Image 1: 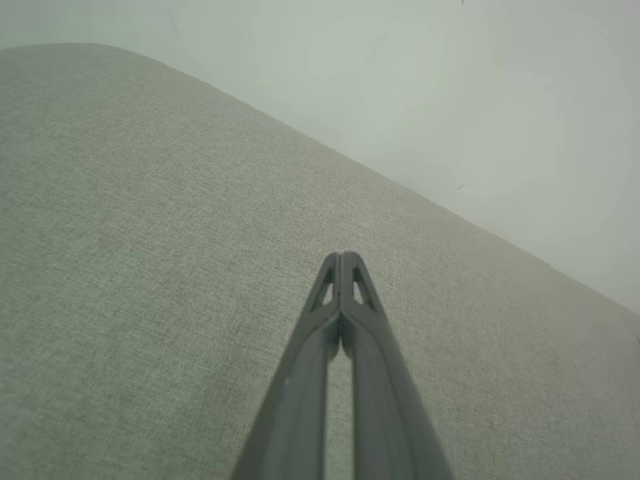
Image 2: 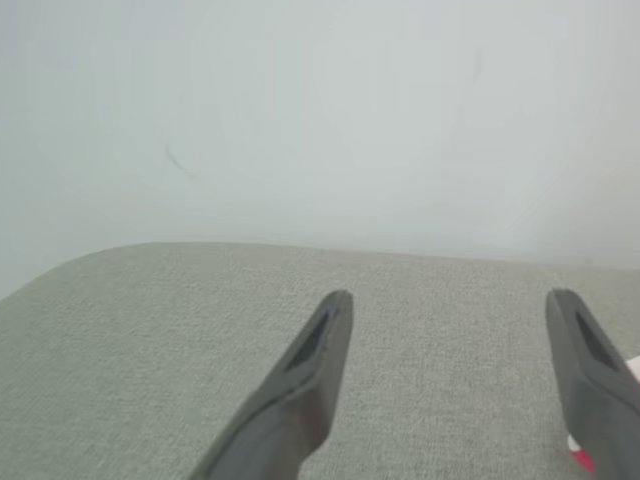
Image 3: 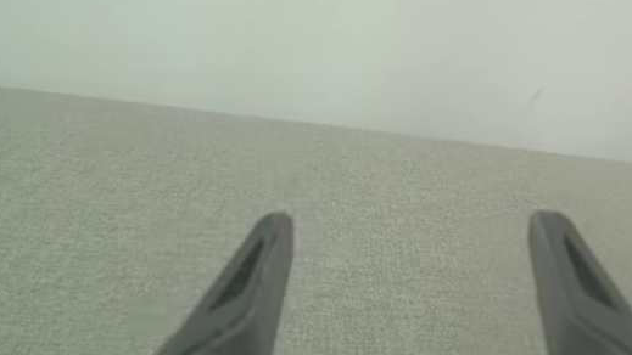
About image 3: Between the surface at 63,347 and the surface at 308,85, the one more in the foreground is the surface at 63,347.
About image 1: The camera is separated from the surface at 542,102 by 0.526m.
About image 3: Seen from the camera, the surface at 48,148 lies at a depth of 0.358m.
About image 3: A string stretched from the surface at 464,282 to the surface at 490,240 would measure 0.045m.
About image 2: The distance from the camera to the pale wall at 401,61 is 0.472m.
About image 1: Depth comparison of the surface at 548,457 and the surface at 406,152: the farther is the surface at 406,152.
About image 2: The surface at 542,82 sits 0.440m from the camera.
